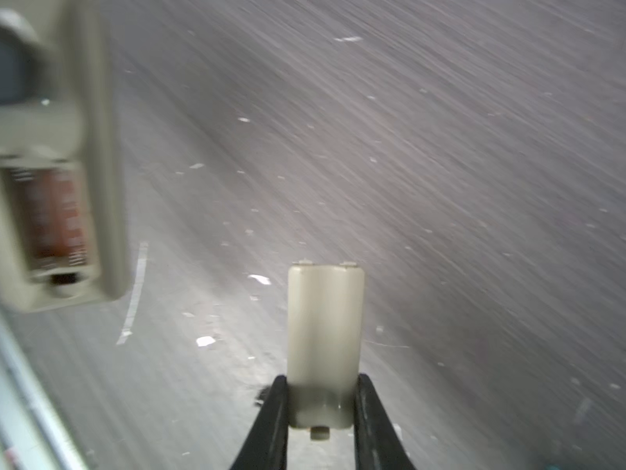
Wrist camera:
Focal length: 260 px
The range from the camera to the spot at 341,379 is 0.086 m.
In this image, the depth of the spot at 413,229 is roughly 0.197 m.
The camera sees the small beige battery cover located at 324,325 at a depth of 0.083 m.
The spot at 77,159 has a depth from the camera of 0.111 m.
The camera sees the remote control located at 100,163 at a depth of 0.116 m.
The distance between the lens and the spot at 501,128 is 0.202 m.
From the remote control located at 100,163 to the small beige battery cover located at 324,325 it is 0.115 m.
